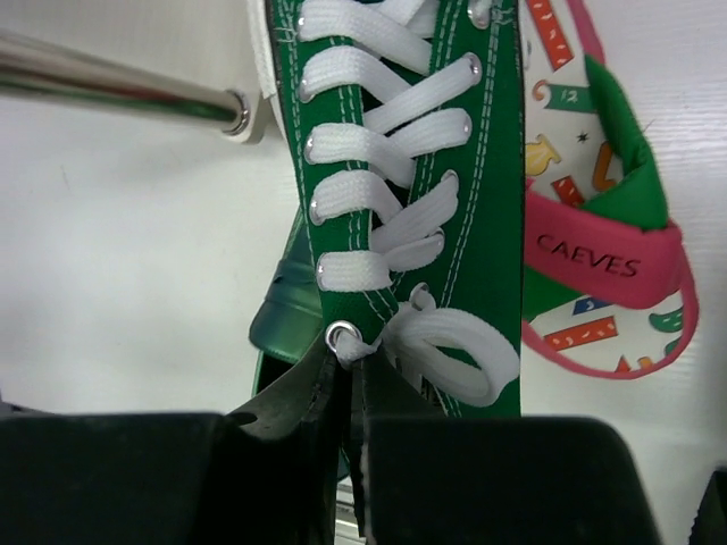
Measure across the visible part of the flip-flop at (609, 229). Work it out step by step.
True size ≈ 17.3 cm
Opposite edges: (608, 72), (610, 379)
Size in the image = √((610 − 608)² + (379 − 72)²) = 307 px
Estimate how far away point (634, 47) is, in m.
0.261
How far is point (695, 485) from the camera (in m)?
0.291
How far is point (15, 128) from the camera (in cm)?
49.6
